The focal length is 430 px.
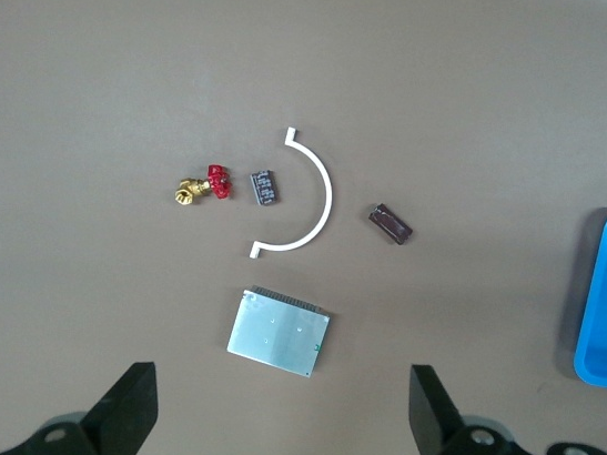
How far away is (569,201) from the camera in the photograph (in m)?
0.618

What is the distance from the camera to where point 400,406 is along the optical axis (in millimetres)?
668

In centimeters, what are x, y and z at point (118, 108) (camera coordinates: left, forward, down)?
(27.8, 64.5, -17.9)

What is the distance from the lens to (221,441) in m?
0.693

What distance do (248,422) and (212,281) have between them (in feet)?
0.771

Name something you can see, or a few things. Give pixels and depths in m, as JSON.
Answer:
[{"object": "desk", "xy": [86, 67], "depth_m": 0.642}, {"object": "capacitor", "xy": [391, 225], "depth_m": 0.618}]

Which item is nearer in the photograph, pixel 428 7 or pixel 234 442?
pixel 428 7

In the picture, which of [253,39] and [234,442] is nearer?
[253,39]

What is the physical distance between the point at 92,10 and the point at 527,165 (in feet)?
2.222

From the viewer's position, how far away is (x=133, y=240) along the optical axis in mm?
666

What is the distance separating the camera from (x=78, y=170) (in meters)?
0.660

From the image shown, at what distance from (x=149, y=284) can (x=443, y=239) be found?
455mm

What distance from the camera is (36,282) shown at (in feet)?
2.243

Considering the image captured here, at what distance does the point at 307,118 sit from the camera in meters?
0.629

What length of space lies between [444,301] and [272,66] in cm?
43.2

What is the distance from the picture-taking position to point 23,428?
0.712 metres

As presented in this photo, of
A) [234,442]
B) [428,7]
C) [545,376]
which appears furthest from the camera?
[234,442]

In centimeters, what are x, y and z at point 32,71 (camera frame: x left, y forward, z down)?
(40.8, 64.7, -23.5)
